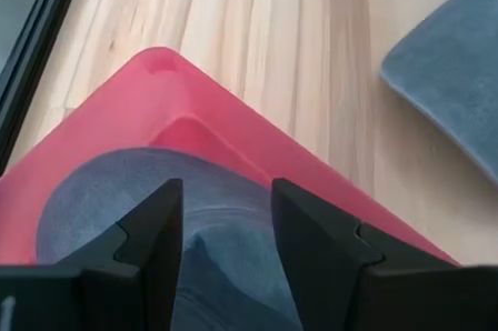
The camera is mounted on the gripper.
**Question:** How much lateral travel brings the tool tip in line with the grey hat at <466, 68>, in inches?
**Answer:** Right 5.3 in

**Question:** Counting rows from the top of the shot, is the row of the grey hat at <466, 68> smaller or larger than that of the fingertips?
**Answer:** Smaller

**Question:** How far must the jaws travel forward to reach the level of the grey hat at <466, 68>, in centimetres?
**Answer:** 9.6 cm

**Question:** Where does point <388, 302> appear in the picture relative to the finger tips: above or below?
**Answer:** Below

